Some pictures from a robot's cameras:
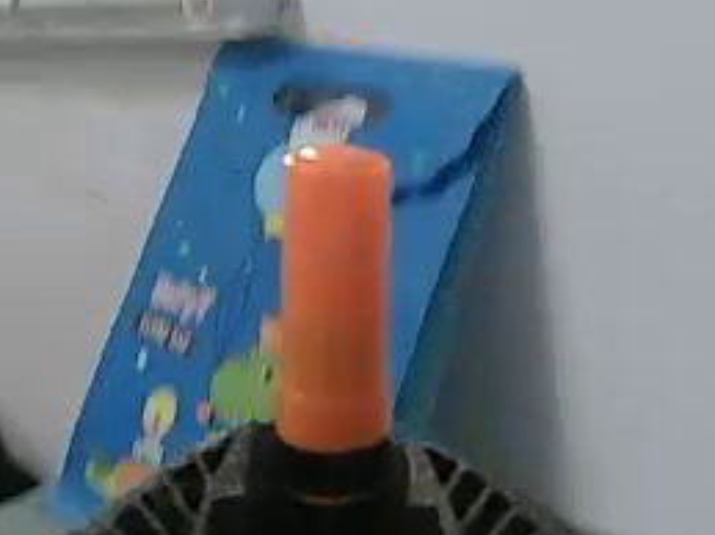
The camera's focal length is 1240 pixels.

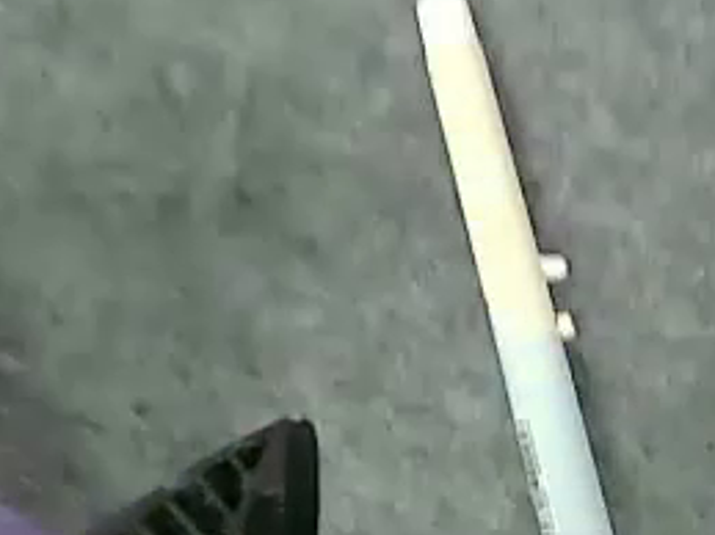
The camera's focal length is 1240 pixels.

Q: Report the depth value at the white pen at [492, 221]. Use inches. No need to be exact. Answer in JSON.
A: {"result_in": 10}
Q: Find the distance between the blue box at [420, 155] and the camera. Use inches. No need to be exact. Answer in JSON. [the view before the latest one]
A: {"result_in": 21}
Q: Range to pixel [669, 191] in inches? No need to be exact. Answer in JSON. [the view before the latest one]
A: {"result_in": 19}
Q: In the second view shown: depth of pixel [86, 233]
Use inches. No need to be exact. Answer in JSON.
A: {"result_in": 10}
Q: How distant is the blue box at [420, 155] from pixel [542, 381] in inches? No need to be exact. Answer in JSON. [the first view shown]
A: {"result_in": 5}
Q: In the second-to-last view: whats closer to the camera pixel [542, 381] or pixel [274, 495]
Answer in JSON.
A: {"result": "pixel [274, 495]"}
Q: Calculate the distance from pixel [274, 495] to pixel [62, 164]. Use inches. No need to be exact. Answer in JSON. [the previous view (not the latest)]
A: {"result_in": 29}
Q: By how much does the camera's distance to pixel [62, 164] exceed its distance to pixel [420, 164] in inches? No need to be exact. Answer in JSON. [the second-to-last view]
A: {"result_in": 11}
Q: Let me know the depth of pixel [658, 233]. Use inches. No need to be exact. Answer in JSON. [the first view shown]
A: {"result_in": 20}
